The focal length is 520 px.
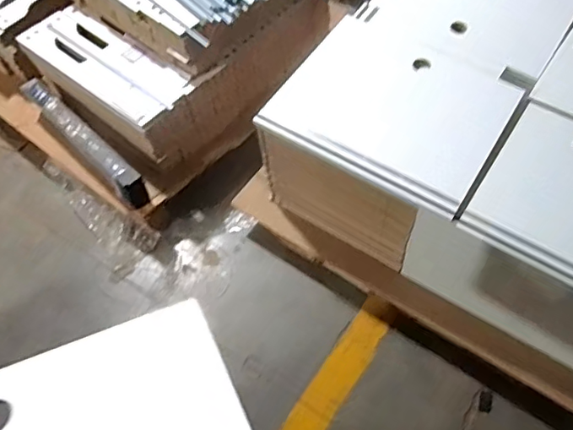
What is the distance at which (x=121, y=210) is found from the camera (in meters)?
1.795

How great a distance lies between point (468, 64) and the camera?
1.470 meters

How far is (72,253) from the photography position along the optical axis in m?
1.788

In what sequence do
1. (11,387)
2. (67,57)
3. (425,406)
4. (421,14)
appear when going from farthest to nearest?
(67,57)
(421,14)
(425,406)
(11,387)

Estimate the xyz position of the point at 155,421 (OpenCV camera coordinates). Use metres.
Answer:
(-0.168, 0.269, 0.700)

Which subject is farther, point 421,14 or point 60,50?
point 60,50

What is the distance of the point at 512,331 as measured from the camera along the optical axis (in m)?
1.421

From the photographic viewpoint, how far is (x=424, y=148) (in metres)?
1.334

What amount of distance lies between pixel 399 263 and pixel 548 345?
461mm

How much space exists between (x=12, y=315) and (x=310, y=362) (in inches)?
37.12

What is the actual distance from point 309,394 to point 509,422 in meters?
0.596

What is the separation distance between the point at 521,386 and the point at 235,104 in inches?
52.05

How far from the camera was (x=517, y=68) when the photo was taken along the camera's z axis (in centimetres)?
147.2

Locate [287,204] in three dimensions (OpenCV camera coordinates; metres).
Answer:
(0.006, -0.034, 1.669)

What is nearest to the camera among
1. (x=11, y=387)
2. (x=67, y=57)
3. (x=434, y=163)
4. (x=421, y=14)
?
(x=11, y=387)

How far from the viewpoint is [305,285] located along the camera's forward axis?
1.700 metres

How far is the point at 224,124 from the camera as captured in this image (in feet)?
6.090

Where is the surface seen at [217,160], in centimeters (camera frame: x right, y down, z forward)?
(-23.3, -18.8, 185.4)

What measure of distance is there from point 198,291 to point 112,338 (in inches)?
38.63

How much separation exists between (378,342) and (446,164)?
601mm

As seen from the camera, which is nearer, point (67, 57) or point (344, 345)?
point (344, 345)

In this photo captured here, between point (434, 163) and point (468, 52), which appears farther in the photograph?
point (468, 52)

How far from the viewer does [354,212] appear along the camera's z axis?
4.841 ft
